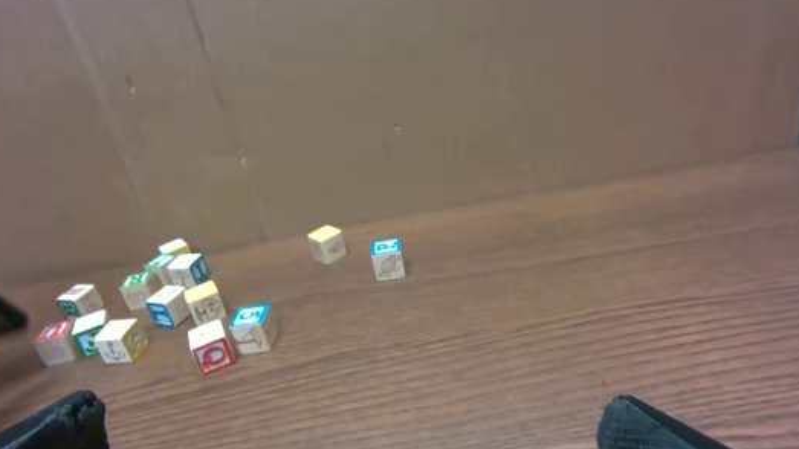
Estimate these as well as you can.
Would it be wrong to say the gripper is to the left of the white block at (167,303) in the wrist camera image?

yes

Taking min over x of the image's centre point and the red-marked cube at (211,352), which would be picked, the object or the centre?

the object

